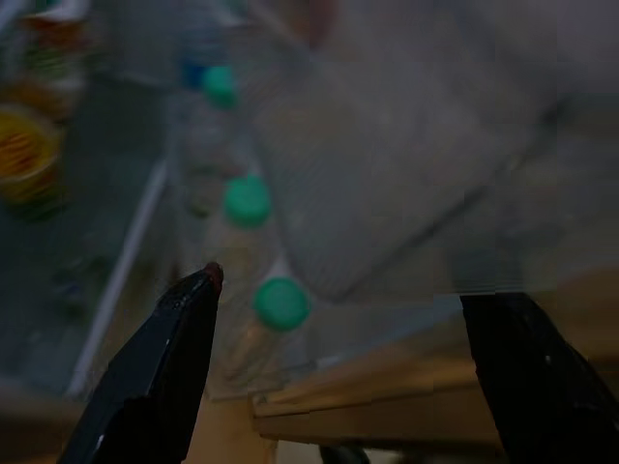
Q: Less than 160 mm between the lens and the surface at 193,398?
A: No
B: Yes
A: B
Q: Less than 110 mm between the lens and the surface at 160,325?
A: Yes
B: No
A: A
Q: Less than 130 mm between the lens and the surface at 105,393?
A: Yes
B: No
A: A
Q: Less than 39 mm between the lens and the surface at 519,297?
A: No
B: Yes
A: A
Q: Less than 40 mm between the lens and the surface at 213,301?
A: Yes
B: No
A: B
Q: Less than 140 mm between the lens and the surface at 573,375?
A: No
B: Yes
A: B
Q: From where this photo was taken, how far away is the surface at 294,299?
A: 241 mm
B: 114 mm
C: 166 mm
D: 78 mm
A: C
